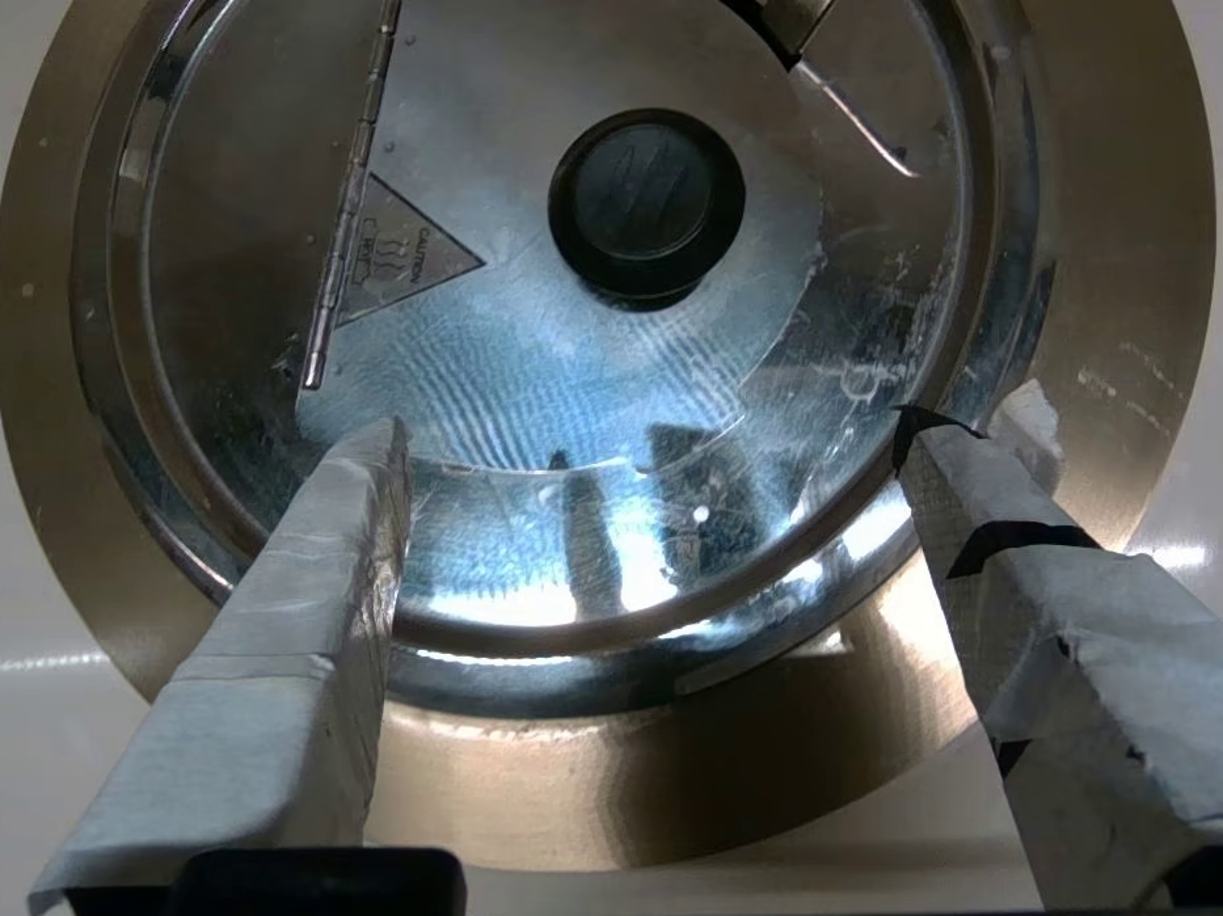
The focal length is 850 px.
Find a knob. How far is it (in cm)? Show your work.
Location: (646, 203)
Endpoints: (578, 276), (713, 129)
Size in pixels = sqrt((713 - 578)^2 + (276 - 129)^2) = 200 px
Actual size: about 4.4 cm
Distance = focal length * actual size / size in pixels = 850 * 4.4 / 200 = 18.7 cm
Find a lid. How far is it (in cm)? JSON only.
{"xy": [536, 354], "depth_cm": 20.3}
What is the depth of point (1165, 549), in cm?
17.2
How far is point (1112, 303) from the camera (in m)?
0.18
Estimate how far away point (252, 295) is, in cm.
21.6
